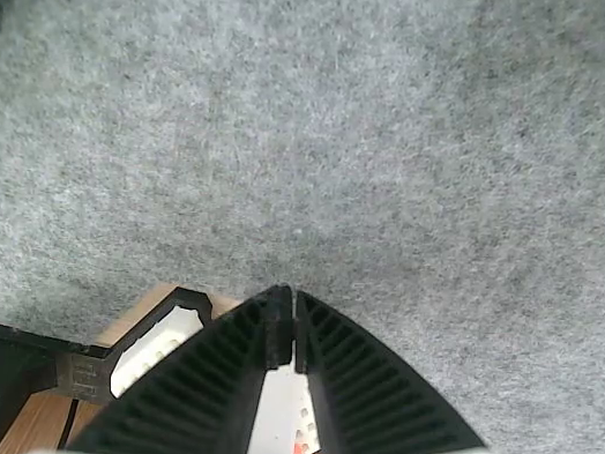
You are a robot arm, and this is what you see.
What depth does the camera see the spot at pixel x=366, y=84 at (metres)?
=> Somewhere near 0.166 m.
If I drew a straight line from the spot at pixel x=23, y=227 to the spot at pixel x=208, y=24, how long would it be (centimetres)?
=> Looks like 11.9 cm.
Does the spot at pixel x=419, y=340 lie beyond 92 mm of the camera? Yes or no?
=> yes
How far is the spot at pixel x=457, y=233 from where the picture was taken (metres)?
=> 0.195 m, roughly.
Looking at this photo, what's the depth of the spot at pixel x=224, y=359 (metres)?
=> Approximately 0.106 m.
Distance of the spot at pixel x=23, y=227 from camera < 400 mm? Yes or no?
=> yes
